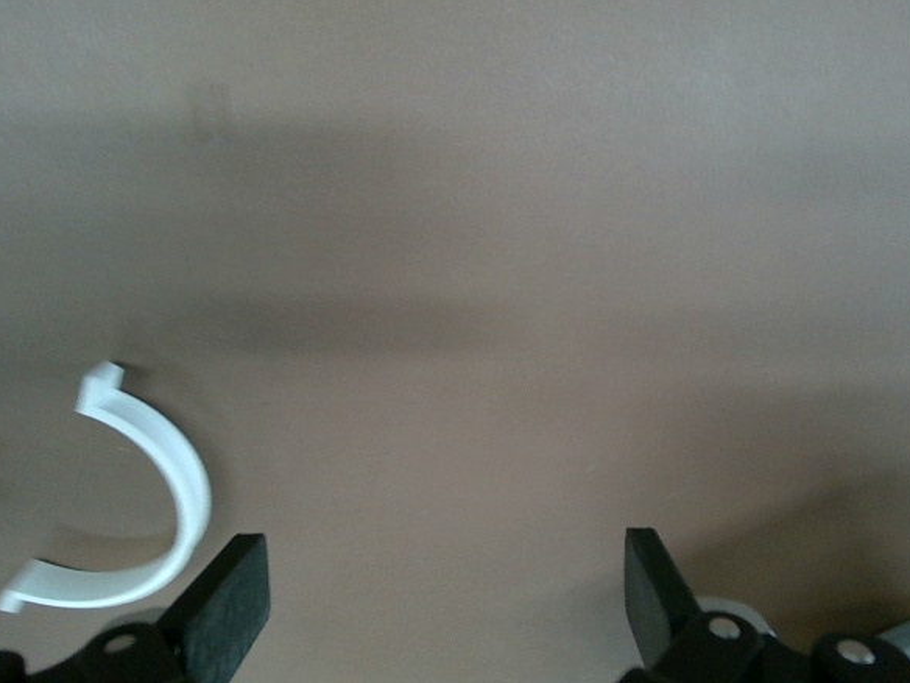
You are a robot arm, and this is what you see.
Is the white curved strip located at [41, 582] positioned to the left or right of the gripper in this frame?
Left
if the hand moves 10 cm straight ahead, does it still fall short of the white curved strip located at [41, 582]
Yes
